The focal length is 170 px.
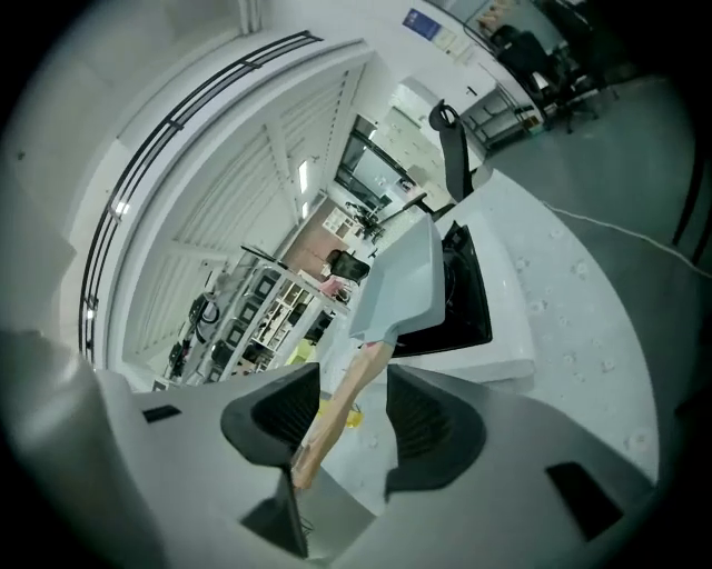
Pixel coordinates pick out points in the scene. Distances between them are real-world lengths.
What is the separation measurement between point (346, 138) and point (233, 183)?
316.3 centimetres

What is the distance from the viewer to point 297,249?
5088 mm

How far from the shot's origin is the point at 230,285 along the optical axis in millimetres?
1450

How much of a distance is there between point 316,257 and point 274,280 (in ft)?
12.122

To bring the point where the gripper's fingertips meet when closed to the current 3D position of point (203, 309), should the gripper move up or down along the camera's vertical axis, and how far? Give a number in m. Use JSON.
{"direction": "down", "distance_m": 0.191}

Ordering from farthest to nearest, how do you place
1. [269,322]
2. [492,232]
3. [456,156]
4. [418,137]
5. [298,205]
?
[269,322] > [298,205] > [418,137] > [456,156] > [492,232]

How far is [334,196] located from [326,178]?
0.709 m

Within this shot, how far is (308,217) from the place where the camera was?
4.968 meters

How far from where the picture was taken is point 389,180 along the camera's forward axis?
4181mm

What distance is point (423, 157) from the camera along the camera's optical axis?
2.408 metres

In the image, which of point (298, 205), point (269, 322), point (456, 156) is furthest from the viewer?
point (269, 322)

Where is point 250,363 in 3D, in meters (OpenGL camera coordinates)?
(-4.696, -3.618, -6.411)

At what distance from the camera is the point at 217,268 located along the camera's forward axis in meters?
1.404

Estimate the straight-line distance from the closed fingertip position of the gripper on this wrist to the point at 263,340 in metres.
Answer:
7.798

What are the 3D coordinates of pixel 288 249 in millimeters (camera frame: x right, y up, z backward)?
(-2118, 1077, -5058)

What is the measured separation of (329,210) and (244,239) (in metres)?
2.697

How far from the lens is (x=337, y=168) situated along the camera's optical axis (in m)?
4.653

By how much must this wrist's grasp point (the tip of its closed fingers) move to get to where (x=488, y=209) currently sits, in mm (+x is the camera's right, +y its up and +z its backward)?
(323, 229, -212)

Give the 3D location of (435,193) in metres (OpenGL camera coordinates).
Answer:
(1.537, 1.727, -2.838)

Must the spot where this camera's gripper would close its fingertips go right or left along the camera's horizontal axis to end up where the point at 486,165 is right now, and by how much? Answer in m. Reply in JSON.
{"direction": "right", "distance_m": 1.889}

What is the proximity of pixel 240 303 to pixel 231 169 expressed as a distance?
71.40 inches

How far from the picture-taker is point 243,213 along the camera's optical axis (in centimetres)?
277.5

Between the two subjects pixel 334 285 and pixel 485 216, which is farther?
pixel 334 285

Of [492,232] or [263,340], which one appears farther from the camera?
[263,340]

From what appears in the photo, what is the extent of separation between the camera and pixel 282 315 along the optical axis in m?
6.458

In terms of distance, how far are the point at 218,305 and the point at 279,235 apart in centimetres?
455.5

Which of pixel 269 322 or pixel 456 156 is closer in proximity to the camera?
pixel 456 156
